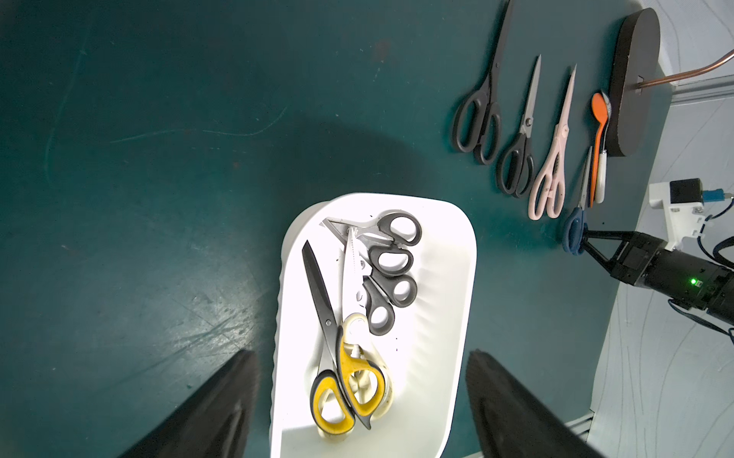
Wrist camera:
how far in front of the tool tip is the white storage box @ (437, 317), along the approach 0.118 m
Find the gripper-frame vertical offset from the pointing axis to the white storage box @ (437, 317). Down 0.098 m
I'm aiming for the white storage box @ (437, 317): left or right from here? Right
